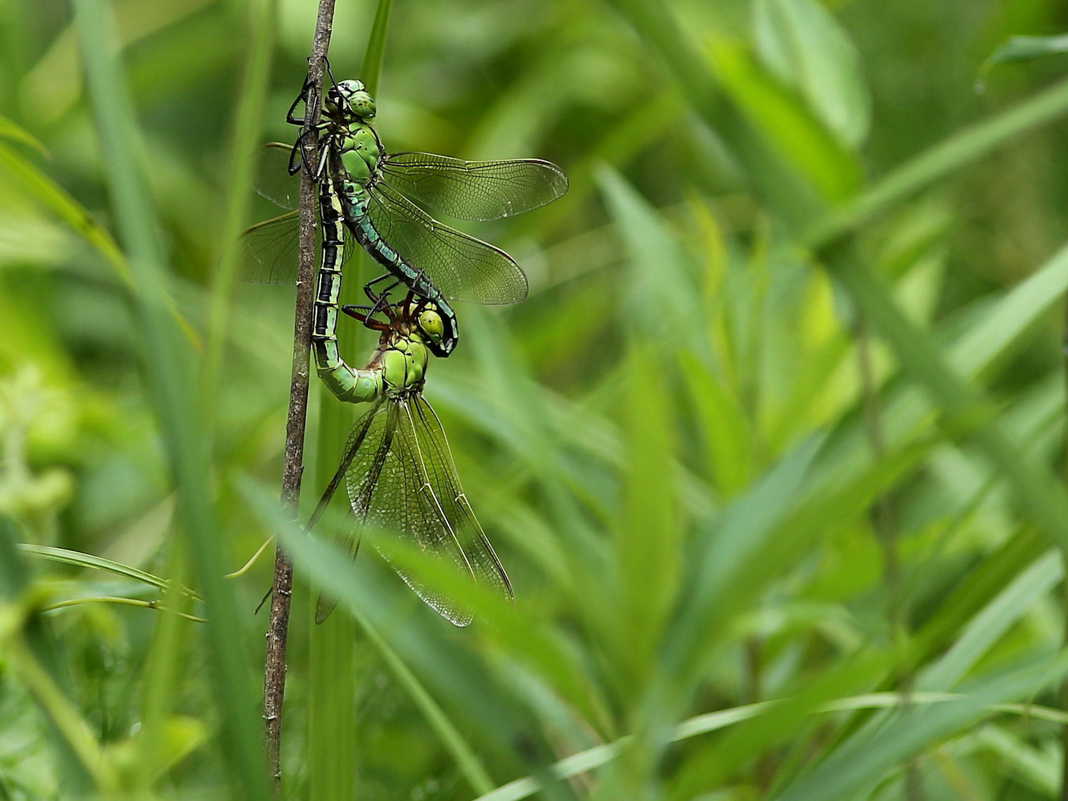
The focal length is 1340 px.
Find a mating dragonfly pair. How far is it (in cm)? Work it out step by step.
Position in the image: (412, 325)
Edge pixels: (357, 82), (436, 610)
Size in pixels = sqrt((436 - 357)**2 + (610 - 82)**2) = 534 px
Actual size ~ 10.8 cm
Depth = focal length * actual size / size in pixels = 1340 * 10.8 / 534 = 27.1 cm
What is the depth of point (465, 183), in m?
0.30
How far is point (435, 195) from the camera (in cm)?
30.1
